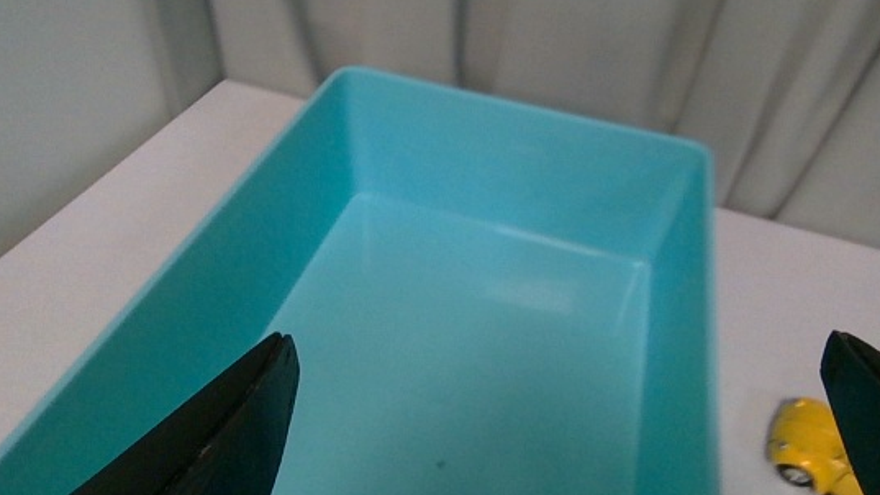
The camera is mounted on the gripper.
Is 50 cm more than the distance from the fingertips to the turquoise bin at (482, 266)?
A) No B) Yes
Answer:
B
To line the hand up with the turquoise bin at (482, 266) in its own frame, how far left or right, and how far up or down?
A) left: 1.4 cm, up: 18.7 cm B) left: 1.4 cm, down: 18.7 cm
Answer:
B
